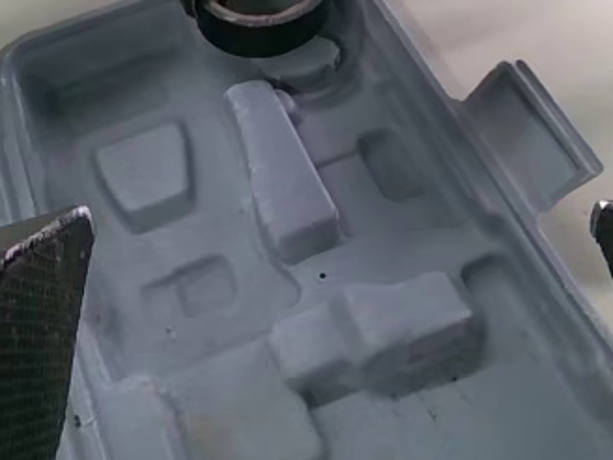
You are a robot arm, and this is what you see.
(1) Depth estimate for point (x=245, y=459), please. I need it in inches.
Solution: 6.9 in
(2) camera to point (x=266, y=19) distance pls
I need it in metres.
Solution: 0.212 m
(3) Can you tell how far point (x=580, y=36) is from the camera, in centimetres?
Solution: 23.7 cm
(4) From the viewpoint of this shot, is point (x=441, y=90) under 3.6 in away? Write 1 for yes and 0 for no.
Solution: 0
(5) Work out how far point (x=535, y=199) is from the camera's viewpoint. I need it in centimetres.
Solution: 18.7 cm
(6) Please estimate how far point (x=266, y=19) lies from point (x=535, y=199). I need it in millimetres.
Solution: 92 mm
